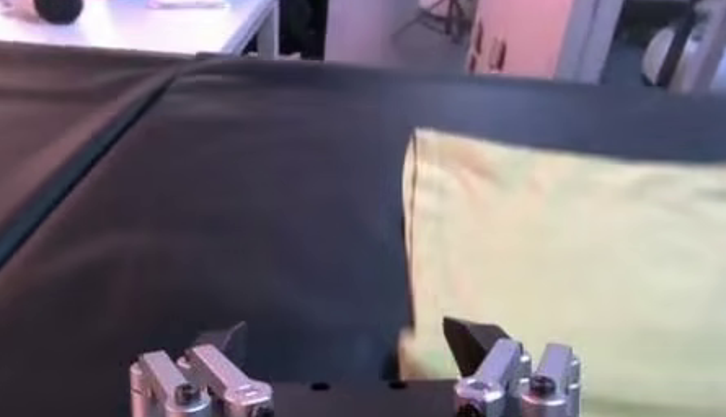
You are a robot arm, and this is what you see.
- Give me the range from the camera to the spot at pixel (309, 368). I need it in cm. No need to be exact.
- 29 cm
- What's the camera depth reading for the spot at pixel (266, 351) in cm? No need to be exact.
- 29 cm
- Camera-to-spot at pixel (423, 147) range in cm? No need to be exact.
- 49 cm
- Which is closer to the camera if you compare the spot at pixel (653, 72) and the spot at pixel (271, 116)?
- the spot at pixel (271, 116)
- What depth would a depth sensor at the camera report for the spot at pixel (517, 285) in cm? No need to be exact.
- 35 cm
- How far does the spot at pixel (111, 321) lie from the point of view of this shot in cm? No need to be exact.
- 30 cm
- I want to know how far the spot at pixel (111, 321) is from the spot at pixel (309, 368). I need it in cm. No need to be exact.
- 12 cm
- How far off is the spot at pixel (423, 147) from the spot at pixel (653, 72) in cm? No need to be exact.
- 283 cm
